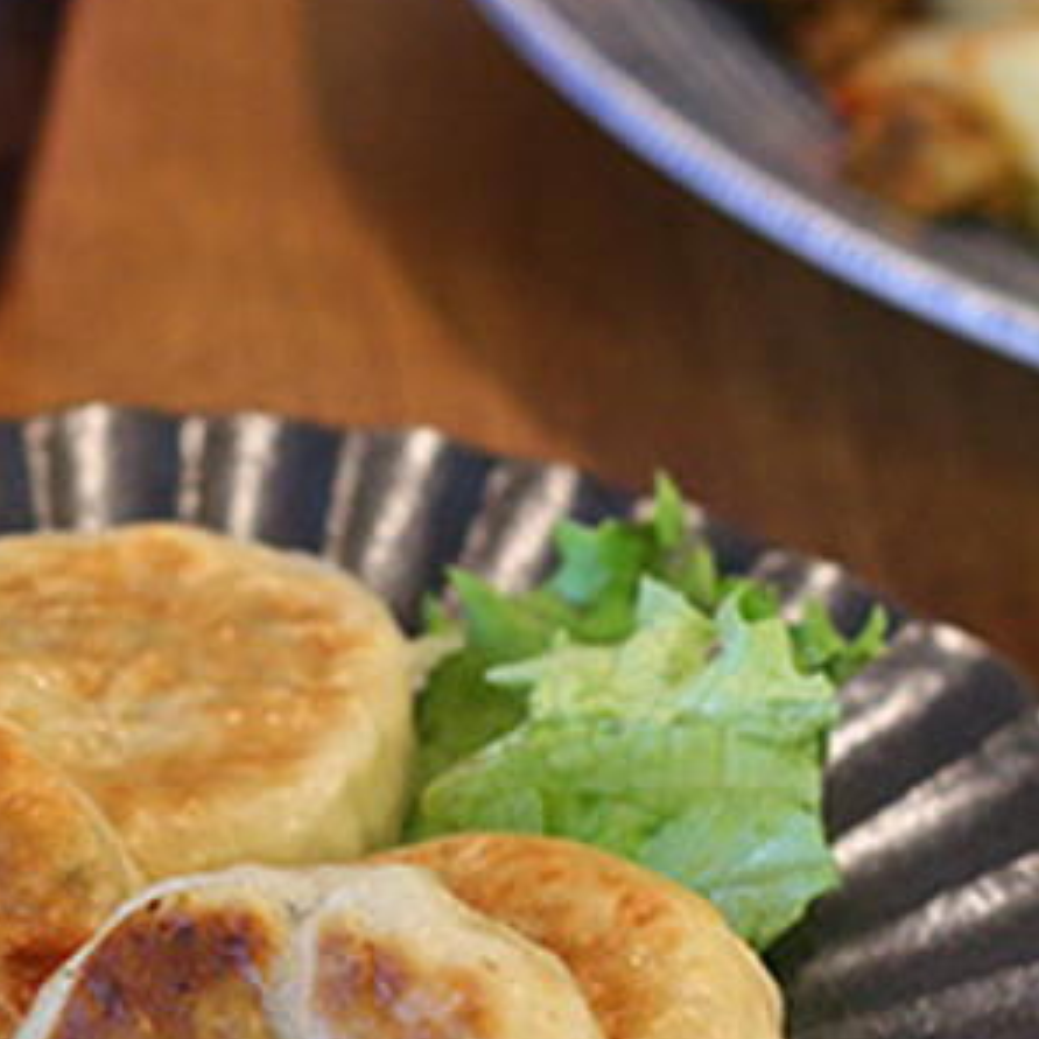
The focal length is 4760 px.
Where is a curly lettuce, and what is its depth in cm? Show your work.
Position in the image: (641, 715)
Edges: (425, 638), (823, 781)
Size in the image = sqrt((823 - 425)^2 + (781 - 638)^2) = 423 px
Actual size: about 4.5 cm
Distance from the camera = focal length * actual size / size in the image = 4760 * 4.5 / 423 = 50.6 cm
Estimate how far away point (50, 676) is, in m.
0.503
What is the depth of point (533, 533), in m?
0.553
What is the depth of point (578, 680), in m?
0.506
